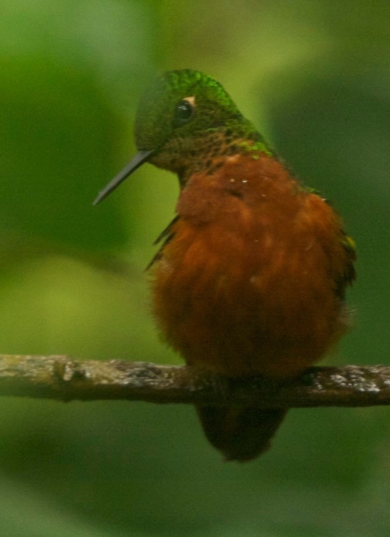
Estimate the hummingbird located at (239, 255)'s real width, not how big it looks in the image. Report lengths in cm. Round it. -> Approx. 4 cm.
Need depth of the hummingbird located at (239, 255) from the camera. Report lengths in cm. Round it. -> Approx. 22 cm.
